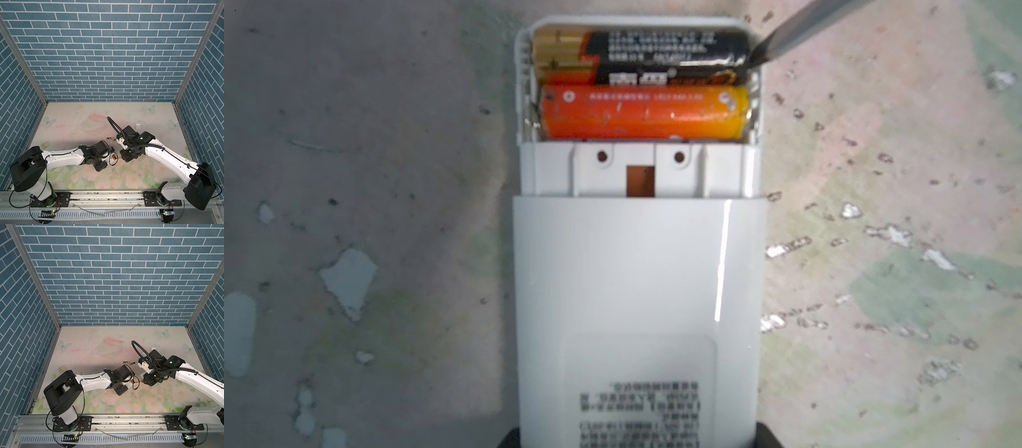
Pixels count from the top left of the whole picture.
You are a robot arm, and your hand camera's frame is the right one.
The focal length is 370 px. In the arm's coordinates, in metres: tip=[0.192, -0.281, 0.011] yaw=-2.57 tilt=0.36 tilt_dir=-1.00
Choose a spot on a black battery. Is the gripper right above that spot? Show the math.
Black battery: pixel (670, 58)
Where the gripper would land: (630, 442)
Gap right in the image ≈ 0.009 m
Gap up in the image ≈ 0.084 m
Image right, in the arm's axes = (cos(yaw), sin(yaw)) = (cos(-2.57), sin(-2.57)) = (-0.841, -0.541)
Image up, in the arm's axes = (-sin(yaw), cos(yaw)) = (0.541, -0.841)
Move = gap right × image right + gap up × image up = 0.009 × (-0.841, -0.541) + 0.084 × (0.541, -0.841) = (0.038, -0.076) m
Goal = tip + move = (0.192, -0.281) + (0.038, -0.076) = (0.230, -0.357) m
Distance to move = √(0.038² + (-0.076)²) = 0.085 m
Lined up (within 0.02 m)? 0.085 ≥ 0.02, so no
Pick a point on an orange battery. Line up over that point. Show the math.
Orange battery: pixel (644, 112)
Where the gripper would land: (630, 442)
Gap right in the image ≈ 0.003 m
Gap up in the image ≈ 0.073 m
Image right, in the arm's axes = (cos(yaw), sin(yaw)) = (cos(-2.57), sin(-2.57)) = (-0.841, -0.541)
Image up, in the arm's axes = (-sin(yaw), cos(yaw)) = (0.541, -0.841)
Move = gap right × image right + gap up × image up = 0.003 × (-0.841, -0.541) + 0.073 × (0.541, -0.841) = (0.037, -0.063) m
Goal = tip + move = (0.192, -0.281) + (0.037, -0.063) = (0.229, -0.344) m
Distance to move = √(0.037² + (-0.063)²) = 0.073 m
Lined up to begin with (within 0.02 m)? 0.073 ≥ 0.02, so no
